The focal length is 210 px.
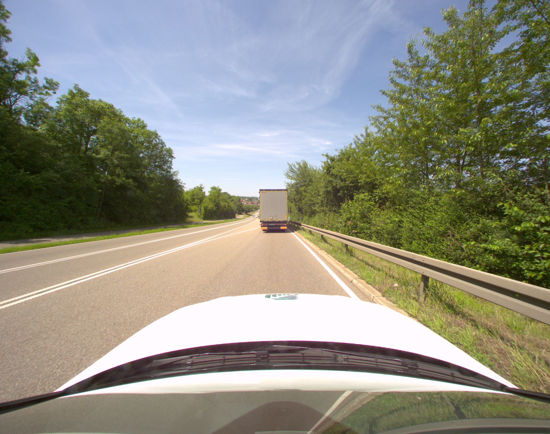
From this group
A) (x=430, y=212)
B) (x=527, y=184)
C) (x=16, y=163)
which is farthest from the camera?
(x=16, y=163)

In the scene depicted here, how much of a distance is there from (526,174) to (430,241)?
252 cm

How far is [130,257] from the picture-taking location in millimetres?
7900

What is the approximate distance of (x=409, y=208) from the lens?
727 centimetres

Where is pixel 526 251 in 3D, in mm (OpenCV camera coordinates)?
(4535, 646, 3769)

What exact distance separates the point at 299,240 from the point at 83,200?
24306 millimetres

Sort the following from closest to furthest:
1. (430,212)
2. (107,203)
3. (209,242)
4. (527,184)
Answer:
(527,184), (430,212), (209,242), (107,203)

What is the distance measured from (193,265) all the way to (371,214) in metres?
7.93

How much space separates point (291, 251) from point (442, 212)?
211 inches

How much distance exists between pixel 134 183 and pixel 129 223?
18.0 feet

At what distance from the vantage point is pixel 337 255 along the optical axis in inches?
279

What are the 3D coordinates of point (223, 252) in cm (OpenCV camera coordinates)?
(-233, 154, 874)

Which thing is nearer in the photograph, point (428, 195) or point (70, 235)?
point (428, 195)

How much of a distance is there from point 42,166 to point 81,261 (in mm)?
19716

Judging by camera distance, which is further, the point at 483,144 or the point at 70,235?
the point at 70,235

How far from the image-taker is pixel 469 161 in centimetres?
614

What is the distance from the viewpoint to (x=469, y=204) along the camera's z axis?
5.67 meters

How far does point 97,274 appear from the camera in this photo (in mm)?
5432

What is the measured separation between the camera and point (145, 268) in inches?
242

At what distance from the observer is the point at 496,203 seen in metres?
5.02

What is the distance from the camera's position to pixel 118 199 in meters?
26.5

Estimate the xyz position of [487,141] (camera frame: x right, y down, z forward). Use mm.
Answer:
(4833, -1688, 4758)

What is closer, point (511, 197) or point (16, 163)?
point (511, 197)
